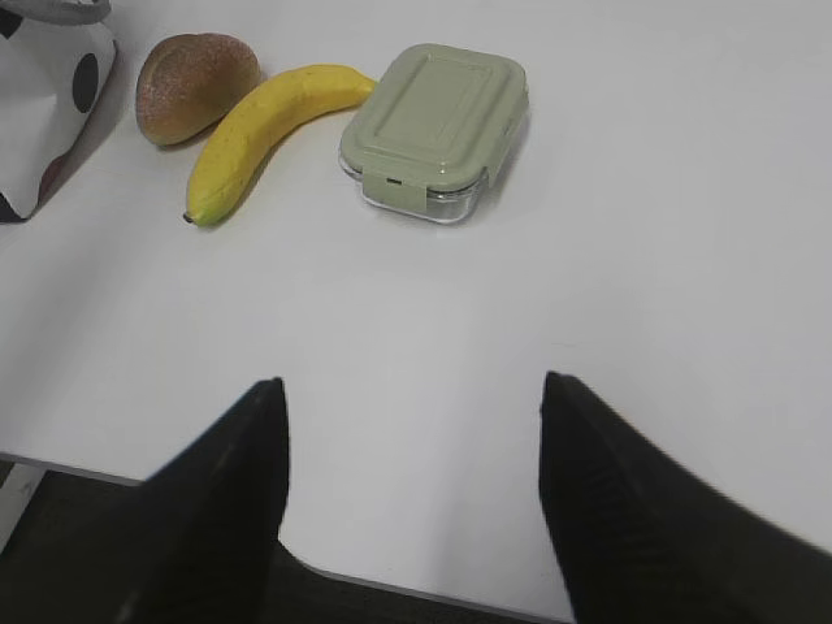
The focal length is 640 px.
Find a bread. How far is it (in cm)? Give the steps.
Pixel: (195, 77)
Edge pixels: (137, 114), (244, 44)
Size in the image = sqrt((244 - 137)^2 + (114 - 44)^2) = 128 px
True size: about 10.1 cm
Depth = focal length * true size / size in the image = 640 * 10.1 / 128 = 50.5 cm
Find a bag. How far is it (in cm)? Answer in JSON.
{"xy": [56, 48], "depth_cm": 47.7}
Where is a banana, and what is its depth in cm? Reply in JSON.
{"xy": [295, 96], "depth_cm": 50.3}
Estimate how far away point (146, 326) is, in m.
0.416
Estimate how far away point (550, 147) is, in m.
0.488
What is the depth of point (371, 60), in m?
0.570
